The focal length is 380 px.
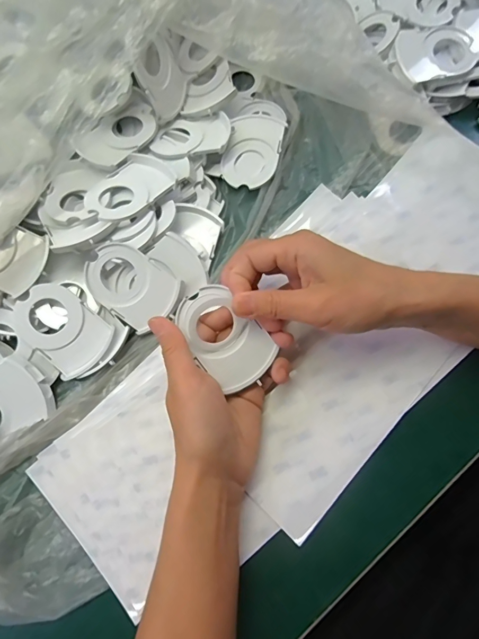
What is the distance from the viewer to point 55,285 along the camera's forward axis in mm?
317

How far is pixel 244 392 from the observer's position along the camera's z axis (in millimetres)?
286

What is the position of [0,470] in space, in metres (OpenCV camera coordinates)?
(-0.186, 0.117, 0.299)

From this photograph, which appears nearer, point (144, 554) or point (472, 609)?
point (144, 554)

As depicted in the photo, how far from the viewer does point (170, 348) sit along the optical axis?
0.257m

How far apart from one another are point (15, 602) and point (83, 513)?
0.064 meters

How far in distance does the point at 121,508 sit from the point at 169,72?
0.385 metres

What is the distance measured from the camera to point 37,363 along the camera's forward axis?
0.317 metres

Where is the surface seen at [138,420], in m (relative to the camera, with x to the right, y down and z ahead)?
(-0.080, 0.080, 0.305)

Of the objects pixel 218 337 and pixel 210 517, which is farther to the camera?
pixel 218 337

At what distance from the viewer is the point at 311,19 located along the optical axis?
12.91 inches

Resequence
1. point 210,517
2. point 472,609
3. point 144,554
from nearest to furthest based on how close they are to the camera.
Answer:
point 210,517, point 144,554, point 472,609

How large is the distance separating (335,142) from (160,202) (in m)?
0.182

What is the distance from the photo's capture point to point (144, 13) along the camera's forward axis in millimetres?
302

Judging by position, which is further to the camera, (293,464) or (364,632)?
(364,632)

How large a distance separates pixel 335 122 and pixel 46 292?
0.314m

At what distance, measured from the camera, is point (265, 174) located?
360 millimetres

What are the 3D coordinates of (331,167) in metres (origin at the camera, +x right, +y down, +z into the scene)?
(0.088, -0.145, 0.366)

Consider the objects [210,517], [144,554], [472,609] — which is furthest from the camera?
[472,609]

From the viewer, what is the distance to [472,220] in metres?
0.334

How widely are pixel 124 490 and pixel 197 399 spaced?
113 millimetres

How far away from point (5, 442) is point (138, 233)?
0.641 feet

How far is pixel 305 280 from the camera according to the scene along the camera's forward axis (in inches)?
10.21
